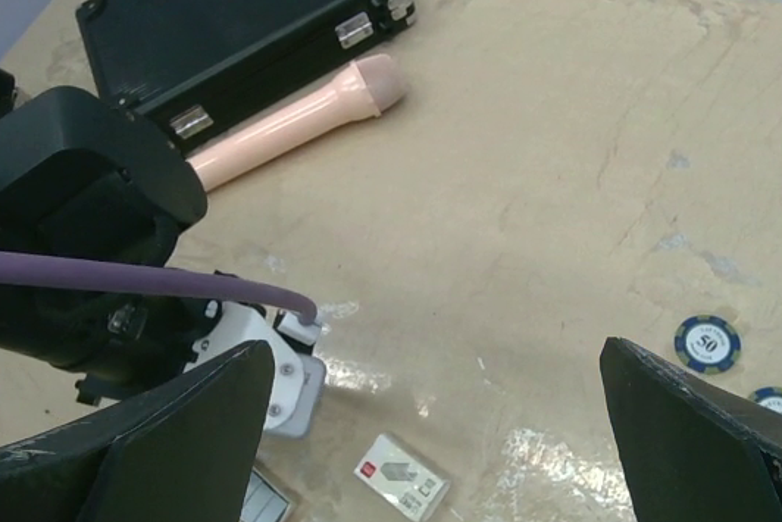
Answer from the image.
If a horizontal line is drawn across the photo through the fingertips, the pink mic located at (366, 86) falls above it.
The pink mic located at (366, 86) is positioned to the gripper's left.
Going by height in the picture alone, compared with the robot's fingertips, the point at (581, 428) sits lower.
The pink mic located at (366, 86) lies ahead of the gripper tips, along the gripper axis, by 35cm.
